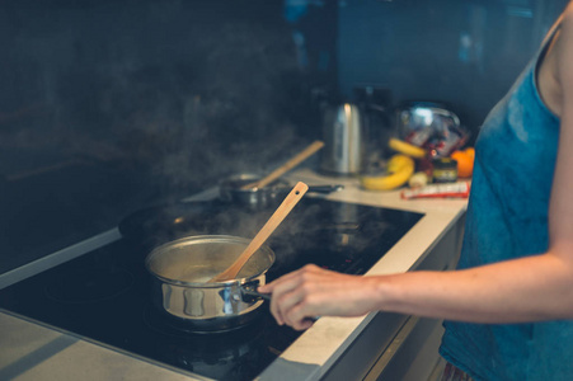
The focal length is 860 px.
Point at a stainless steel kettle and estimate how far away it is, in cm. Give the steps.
Pixel: (342, 140)
Opposite edges: (341, 174), (344, 103)
Size in pixels = sqrt((344 - 341)^2 + (174 - 103)^2) = 71 px
Physical size ≈ 17.1 cm
Distance from the camera = focal length * physical size / size in pixels = 860 * 17.1 / 71 = 207.1 cm
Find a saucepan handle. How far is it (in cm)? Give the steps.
Pixel: (266, 296)
Opposite edges: (242, 286), (318, 319)
Size in pixels = sqrt((318 - 242)^2 + (319 - 286)^2) = 83 px
Physical size ≈ 11.4 cm
Distance from the camera = focal length * physical size / size in pixels = 860 * 11.4 / 83 = 118.1 cm
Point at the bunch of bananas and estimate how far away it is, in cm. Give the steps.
Pixel: (395, 168)
Opposite edges: (369, 189), (417, 146)
Size in pixels = sqrt((417 - 369)^2 + (189 - 146)^2) = 64 px
Physical size ≈ 15.1 cm
Distance from the camera = focal length * physical size / size in pixels = 860 * 15.1 / 64 = 202.9 cm
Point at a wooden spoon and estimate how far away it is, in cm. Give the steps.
Pixel: (263, 233)
Opposite edges: (210, 282), (305, 184)
Size in pixels = sqrt((305 - 210)^2 + (282 - 184)^2) = 136 px
Physical size ≈ 20.0 cm
Distance from the camera = focal length * physical size / size in pixels = 860 * 20.0 / 136 = 126.5 cm
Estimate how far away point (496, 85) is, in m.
2.12
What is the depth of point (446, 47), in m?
2.17
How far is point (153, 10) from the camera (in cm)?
167.7
